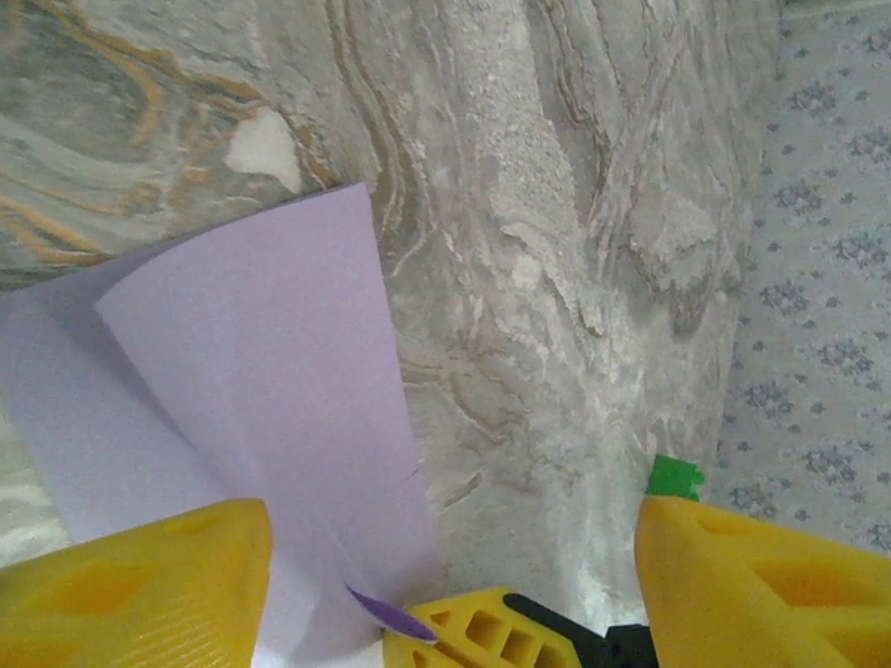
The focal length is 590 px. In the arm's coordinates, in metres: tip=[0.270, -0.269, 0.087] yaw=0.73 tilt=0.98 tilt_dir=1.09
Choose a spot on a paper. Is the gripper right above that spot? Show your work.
Paper: at (179, 377)
Spot straight below the gripper: (197, 435)
Offset right in the picture ≈ -0.004 m
Offset up in the picture ≈ 0.015 m
Picture right, in the arm's axes = (cos(yaw), sin(yaw)) = (cos(0.73), sin(0.73)) = (0.745, 0.667)
Picture up, in the arm's axes = (-sin(yaw), cos(yaw)) = (-0.667, 0.745)
Move = offset right × picture right + offset up × picture up = -0.004 × (0.745, 0.667) + 0.015 × (-0.667, 0.745) = (-0.013, 0.009) m
Target = tip + move = (0.270, -0.269) + (-0.013, 0.009) = (0.257, -0.260) m
Length of the move = √((-0.013)² + 0.009²) = 0.016 m
Lined up (within 0.02 m)? 0.016 < 0.02, so yes
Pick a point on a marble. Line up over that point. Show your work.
Marble: at (546, 116)
Spot straight below the gripper: (197, 435)
Offset right in the picture ≈ 0.161 m
Offset up in the picture ≈ 0.093 m
Picture right, in the arm's axes = (cos(yaw), sin(yaw)) = (cos(0.73), sin(0.73)) = (0.745, 0.667)
Picture up, in the arm's axes = (-sin(yaw), cos(yaw)) = (-0.667, 0.745)
Move = offset right × picture right + offset up × picture up = 0.161 × (0.745, 0.667) + 0.093 × (-0.667, 0.745) = (0.058, 0.177) m
Target = tip + move = (0.270, -0.269) + (0.058, 0.177) = (0.328, -0.092) m
Length of the move = √(0.058² + 0.177²) = 0.186 m
Already lined up (within 0.02 m)? 0.186 ≥ 0.02, so no
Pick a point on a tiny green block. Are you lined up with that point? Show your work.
Tiny green block: at (676, 478)
Spot straight below the gripper: (197, 435)
Offset right in the picture ≈ 0.345 m
Offset up in the picture ≈ -0.132 m
Picture right, in the arm's axes = (cos(yaw), sin(yaw)) = (cos(0.73), sin(0.73)) = (0.745, 0.667)
Picture up, in the arm's axes = (-sin(yaw), cos(yaw)) = (-0.667, 0.745)
Move = offset right × picture right + offset up × picture up = 0.345 × (0.745, 0.667) + (-0.132) × (-0.667, 0.745) = (0.345, 0.132) m
Target = tip + move = (0.270, -0.269) + (0.345, 0.132) = (0.615, -0.137) m
Length of the move = √(0.345² + 0.132²) = 0.369 m
Lined up (within 0.02 m)? 0.369 ≥ 0.02, so no
